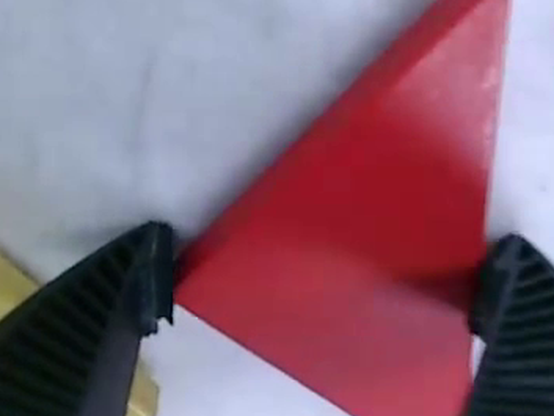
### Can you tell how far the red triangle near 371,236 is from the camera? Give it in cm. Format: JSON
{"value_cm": 10.8}

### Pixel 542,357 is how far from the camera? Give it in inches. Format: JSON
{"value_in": 3.8}

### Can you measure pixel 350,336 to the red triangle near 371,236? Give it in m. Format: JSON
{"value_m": 0.020}

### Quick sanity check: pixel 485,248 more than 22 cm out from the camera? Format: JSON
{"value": false}

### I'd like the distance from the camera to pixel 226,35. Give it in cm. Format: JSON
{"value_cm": 9.6}

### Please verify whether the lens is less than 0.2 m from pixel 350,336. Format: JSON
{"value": true}

